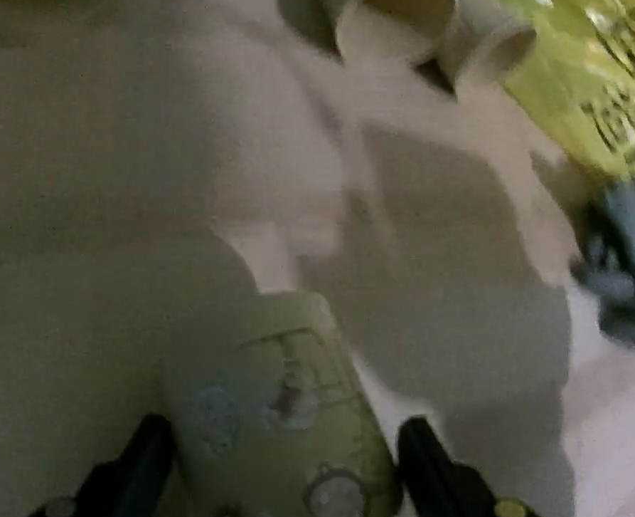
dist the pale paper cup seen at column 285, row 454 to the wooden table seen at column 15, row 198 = 13.9 cm
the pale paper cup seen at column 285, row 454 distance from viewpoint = 8.8 cm
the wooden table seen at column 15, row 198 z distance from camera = 13.9 cm
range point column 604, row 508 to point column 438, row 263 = 21.8 cm
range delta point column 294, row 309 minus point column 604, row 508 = -10.6 cm
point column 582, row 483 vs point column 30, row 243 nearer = point column 30, row 243
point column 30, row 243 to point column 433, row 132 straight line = 21.3 cm
